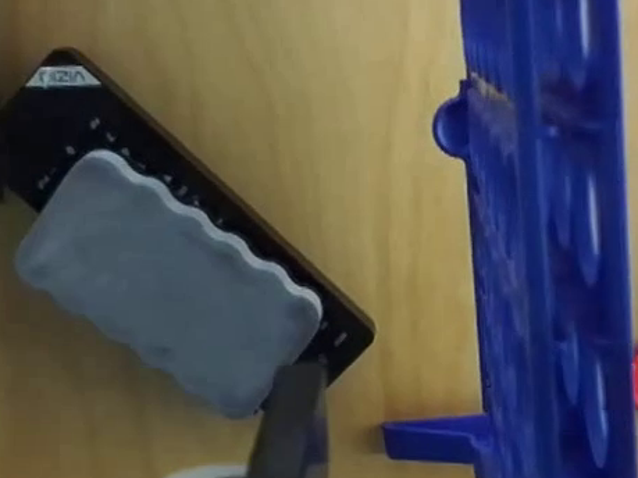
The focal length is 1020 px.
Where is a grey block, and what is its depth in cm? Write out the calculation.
Position in the image: (125, 253)
Endpoints: (128, 345), (211, 223)
Span in pixels = √((211 − 128)² + (345 − 223)²) = 148 px
Physical span ≈ 5.5 cm
Depth = focal length × physical span / span in pixels = 1020 × 5.5 / 148 = 37.9 cm
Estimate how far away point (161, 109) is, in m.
0.395
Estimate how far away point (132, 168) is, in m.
0.361
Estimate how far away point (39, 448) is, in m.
0.432
